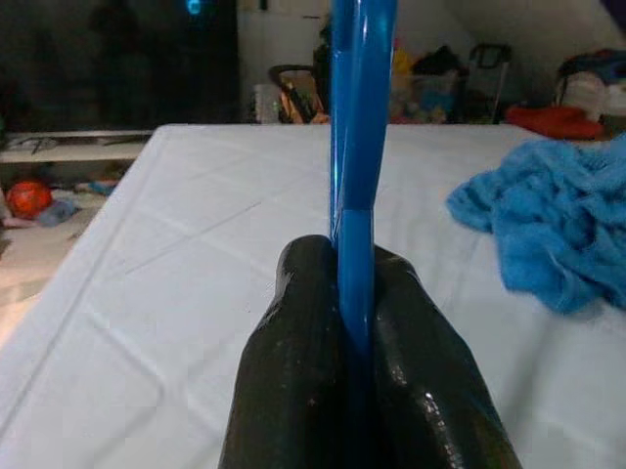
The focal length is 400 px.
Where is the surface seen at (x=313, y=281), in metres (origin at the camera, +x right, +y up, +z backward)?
(0.000, -0.009, -0.073)

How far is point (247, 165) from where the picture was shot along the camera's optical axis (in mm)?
582

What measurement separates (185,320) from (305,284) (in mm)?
219

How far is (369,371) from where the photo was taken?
0.07m

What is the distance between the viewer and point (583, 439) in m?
0.20

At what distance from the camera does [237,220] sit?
41.4 cm

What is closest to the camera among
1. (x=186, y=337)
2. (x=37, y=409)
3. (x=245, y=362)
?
(x=245, y=362)

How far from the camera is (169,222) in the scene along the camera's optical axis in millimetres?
401

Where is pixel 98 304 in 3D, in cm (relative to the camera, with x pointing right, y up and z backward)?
(-15.3, -5.0, -27.9)

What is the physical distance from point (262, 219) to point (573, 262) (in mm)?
281

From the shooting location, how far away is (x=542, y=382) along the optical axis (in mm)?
233

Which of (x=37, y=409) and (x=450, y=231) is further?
(x=450, y=231)

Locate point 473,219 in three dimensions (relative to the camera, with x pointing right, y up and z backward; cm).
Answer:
(15.9, 1.4, -40.2)

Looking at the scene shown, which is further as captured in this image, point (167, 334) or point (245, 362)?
point (167, 334)

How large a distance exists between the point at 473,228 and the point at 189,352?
303 mm

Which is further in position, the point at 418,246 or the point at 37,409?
the point at 418,246

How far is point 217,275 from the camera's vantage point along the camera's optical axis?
320 mm

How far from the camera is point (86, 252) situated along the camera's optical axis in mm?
340

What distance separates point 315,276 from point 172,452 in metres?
0.16

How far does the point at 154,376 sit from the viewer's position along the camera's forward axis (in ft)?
0.73

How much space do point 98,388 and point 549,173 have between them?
398 millimetres

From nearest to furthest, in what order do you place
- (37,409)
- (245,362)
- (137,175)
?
(245,362) < (37,409) < (137,175)
